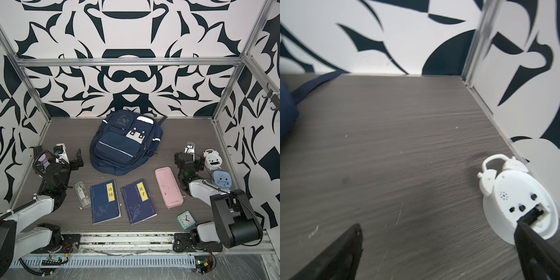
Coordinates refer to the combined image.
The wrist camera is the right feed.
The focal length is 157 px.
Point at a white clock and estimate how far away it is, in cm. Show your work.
Location: (517, 201)
Edges: (482, 203), (547, 192)
Span in the image = √((547 - 482)² + (203 - 192)²) = 66 px
Actual span ≈ 9.2 cm
Depth = focal length × actual span / span in the image = 157 × 9.2 / 66 = 21.9 cm
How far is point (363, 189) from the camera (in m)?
0.21
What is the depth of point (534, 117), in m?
0.35
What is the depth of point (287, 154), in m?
0.22
